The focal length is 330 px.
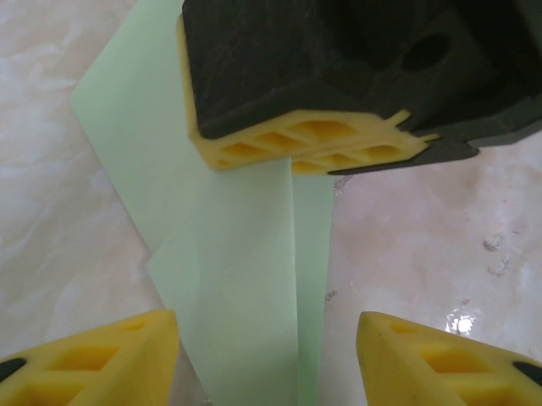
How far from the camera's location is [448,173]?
15.9 cm

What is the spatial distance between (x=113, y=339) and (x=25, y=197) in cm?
10.4

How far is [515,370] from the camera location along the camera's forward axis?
6.1cm

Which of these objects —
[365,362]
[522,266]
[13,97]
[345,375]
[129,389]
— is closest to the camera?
[129,389]

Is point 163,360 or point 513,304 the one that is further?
point 513,304

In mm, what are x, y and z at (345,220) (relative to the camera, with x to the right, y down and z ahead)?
(35, 6, 146)

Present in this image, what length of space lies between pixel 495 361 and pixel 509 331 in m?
0.087

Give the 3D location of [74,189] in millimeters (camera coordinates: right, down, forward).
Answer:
(-84, -7, 145)

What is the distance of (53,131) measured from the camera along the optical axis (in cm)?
15.6

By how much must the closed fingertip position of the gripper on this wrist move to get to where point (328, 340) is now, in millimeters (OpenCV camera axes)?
(23, 17, 32)

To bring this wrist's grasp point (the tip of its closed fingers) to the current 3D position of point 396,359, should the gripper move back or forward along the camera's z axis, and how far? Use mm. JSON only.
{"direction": "back", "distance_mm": 26}

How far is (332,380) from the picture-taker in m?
0.121

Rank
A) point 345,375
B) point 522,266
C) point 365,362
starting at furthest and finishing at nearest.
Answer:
point 522,266
point 345,375
point 365,362

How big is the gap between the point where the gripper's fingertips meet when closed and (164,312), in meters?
0.029

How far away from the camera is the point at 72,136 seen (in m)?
0.156

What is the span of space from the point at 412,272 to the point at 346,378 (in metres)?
0.050

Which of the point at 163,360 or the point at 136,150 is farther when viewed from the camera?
the point at 136,150

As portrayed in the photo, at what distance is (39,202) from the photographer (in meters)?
0.142

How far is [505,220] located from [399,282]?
0.061 meters

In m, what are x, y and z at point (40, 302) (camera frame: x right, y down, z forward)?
(-0.086, 0.037, 0.126)

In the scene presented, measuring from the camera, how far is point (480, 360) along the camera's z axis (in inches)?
2.54

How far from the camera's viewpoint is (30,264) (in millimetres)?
131

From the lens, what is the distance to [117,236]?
0.138 m

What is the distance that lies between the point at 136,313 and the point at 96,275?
23 millimetres

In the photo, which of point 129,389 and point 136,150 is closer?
point 129,389

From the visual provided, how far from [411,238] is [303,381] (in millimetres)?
75

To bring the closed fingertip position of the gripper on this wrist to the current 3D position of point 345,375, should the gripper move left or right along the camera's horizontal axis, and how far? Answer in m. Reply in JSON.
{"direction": "right", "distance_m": 0.028}
